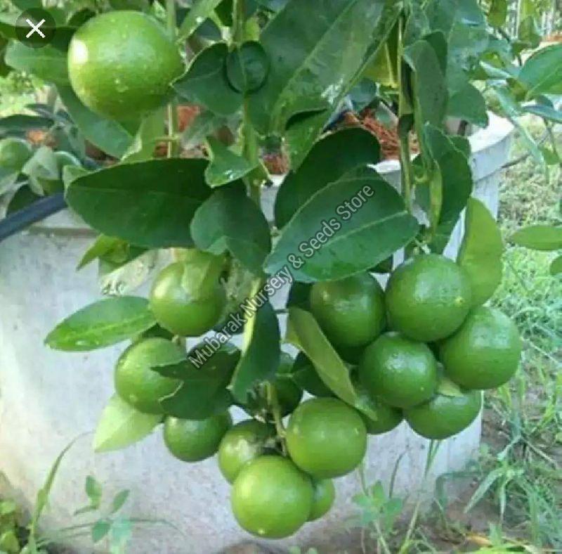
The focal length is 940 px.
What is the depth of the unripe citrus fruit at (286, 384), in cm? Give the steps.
Edges: (281, 352), (295, 408)
True size ≈ 3.4 cm
Apparent size = √((295 - 281)² + (408 - 352)²) = 58 px
Depth = focal length · true size / apparent size = 940 · 3.4 / 58 = 55.1 cm
